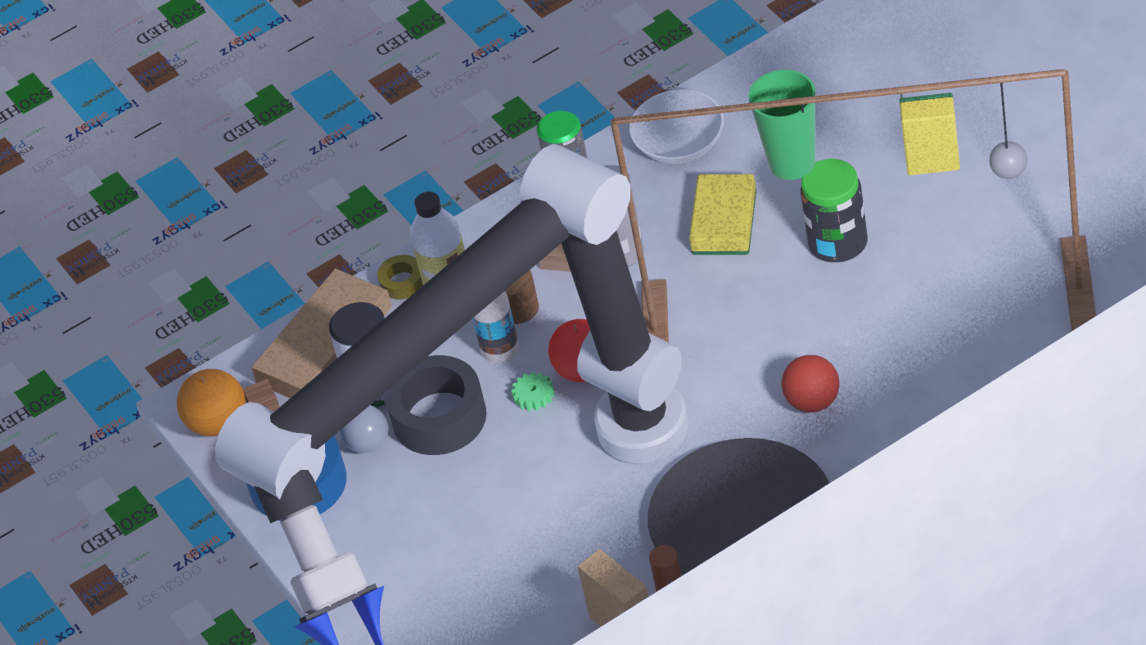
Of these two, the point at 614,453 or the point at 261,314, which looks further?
the point at 261,314

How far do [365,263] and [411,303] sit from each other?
1.770 metres

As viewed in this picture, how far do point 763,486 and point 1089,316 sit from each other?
1.431 ft

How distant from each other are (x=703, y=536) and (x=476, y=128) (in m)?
1.801

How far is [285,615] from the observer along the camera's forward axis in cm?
545.2

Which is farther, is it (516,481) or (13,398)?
(13,398)

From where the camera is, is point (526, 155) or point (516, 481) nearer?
point (516, 481)

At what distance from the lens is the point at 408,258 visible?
4.649 meters

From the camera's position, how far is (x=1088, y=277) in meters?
4.485

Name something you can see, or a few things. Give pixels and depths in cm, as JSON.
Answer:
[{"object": "cup", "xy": [786, 123], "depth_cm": 425.5}, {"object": "box", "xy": [608, 588], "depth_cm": 418.6}]

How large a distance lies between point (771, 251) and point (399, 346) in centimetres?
66.3

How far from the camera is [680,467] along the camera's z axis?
4381 mm

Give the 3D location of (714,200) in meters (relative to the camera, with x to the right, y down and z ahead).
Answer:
(0.170, -0.146, 4.625)

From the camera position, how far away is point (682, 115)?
424.7 cm

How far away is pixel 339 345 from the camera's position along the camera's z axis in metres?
4.449

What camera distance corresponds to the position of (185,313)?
5.856m

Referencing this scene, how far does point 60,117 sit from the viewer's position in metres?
6.171

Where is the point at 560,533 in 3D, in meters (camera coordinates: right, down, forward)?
(-0.014, 0.240, 4.367)
